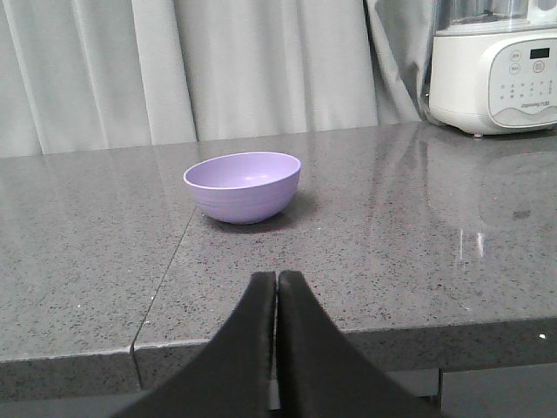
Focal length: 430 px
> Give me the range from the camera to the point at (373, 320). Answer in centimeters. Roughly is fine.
~31cm
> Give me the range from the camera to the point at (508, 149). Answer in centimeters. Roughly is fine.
~66cm
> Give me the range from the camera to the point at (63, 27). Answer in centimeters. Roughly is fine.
~85cm
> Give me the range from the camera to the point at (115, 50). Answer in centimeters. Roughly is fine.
~85cm
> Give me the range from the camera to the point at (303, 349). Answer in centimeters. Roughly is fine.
~8cm
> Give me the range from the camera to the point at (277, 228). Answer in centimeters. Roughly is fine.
~47cm
